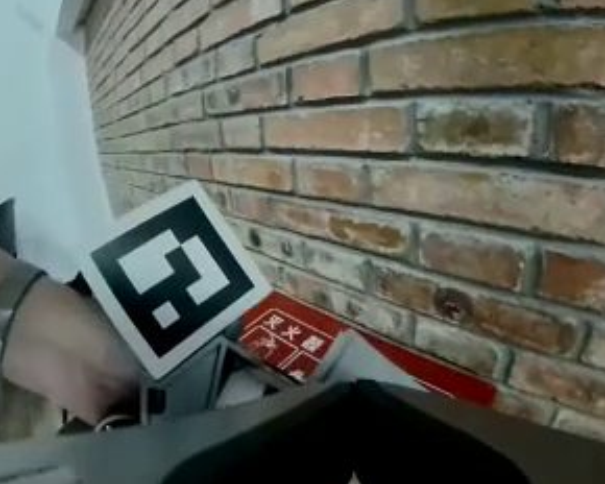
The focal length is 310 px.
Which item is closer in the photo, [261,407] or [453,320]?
[261,407]

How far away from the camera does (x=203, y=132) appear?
0.589 meters

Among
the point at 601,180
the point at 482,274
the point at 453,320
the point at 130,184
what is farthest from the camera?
the point at 130,184

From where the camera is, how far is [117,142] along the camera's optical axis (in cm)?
115.2

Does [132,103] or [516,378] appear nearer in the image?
[516,378]

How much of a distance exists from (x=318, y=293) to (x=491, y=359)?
262 millimetres

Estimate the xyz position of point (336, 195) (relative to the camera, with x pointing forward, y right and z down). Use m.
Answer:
(0.381, 0.041, -0.058)

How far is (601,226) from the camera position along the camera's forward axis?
0.585 feet

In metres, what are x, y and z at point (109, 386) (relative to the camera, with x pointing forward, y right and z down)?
(0.139, -0.096, 0.069)

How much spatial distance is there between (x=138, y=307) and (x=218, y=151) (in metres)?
0.491

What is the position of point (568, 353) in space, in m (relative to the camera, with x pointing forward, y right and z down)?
(0.224, 0.246, 0.109)

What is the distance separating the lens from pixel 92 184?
160.5 cm

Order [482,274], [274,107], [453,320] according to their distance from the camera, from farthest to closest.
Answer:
[274,107] > [453,320] > [482,274]

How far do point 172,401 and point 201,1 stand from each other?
615 mm

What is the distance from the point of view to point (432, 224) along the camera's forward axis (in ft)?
0.970

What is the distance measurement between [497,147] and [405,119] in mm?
93

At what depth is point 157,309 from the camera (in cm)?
12.6

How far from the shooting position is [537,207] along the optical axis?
0.215 meters

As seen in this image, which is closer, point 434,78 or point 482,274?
point 434,78

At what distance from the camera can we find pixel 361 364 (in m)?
0.215

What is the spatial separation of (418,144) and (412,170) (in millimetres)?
26

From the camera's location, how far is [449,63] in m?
0.230

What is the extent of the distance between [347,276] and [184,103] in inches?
19.46
